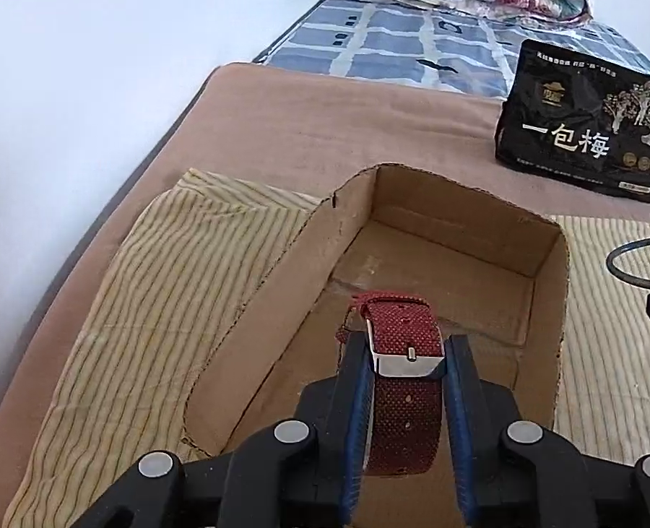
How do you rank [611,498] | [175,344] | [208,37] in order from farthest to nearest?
[208,37], [175,344], [611,498]

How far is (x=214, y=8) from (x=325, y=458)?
61.9 cm

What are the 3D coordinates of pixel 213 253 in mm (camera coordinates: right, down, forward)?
(-92, -7, 358)

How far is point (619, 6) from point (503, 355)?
1.702 m

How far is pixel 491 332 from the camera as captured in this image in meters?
0.307

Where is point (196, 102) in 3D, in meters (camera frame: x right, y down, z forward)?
(-0.182, -0.214, 0.563)

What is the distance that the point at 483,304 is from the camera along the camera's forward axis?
32.6 cm

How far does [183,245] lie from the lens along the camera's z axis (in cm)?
36.5

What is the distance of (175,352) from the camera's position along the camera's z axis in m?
0.296

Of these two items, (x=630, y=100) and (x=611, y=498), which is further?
(x=630, y=100)

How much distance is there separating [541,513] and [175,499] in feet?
0.200

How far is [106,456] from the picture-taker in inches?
9.54

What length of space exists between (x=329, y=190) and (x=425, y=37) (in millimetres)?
612

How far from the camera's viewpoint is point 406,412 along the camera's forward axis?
0.112m

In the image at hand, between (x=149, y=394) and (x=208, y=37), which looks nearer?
(x=149, y=394)

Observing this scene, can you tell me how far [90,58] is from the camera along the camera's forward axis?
0.334 metres

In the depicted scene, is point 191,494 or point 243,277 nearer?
point 191,494

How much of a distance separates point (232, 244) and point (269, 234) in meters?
0.033

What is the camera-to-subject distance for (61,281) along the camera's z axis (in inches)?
14.28

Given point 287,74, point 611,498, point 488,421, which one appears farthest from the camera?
point 287,74

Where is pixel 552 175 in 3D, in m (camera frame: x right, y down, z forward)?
(0.262, -0.102, 0.462)

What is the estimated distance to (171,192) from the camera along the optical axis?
1.336ft

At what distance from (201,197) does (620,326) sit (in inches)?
15.36
